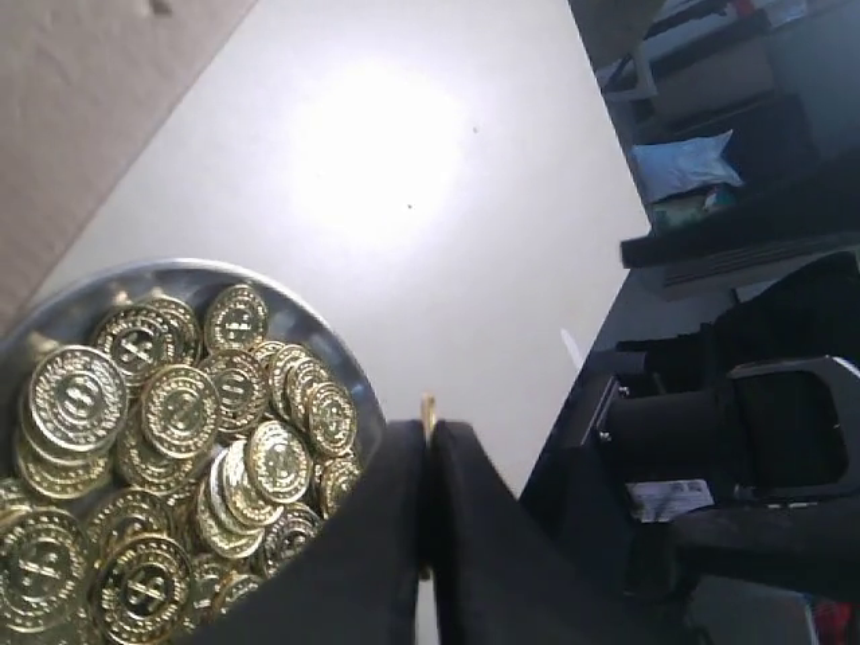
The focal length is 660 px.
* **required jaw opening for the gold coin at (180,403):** 30 mm
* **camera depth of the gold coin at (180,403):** 250 mm
